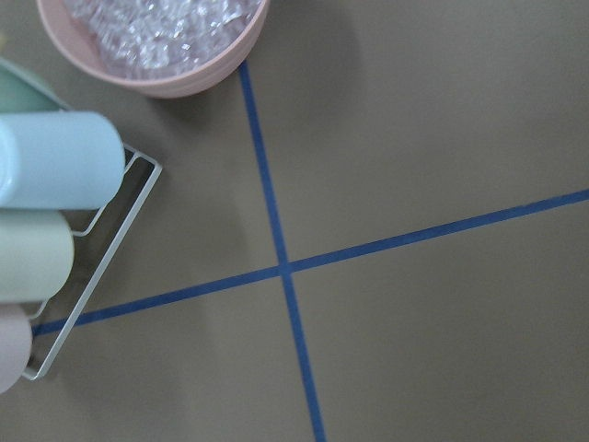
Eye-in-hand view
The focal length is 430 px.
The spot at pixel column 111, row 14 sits 38.0 centimetres from the camera.
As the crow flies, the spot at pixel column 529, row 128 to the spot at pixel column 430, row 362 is 24.5 centimetres.
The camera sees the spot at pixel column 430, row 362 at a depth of 39.3 centimetres.
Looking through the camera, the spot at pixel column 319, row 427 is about 39.0 centimetres away.
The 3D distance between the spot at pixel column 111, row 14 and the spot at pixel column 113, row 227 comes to 19.6 centimetres.
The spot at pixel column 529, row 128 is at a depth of 41.7 centimetres.
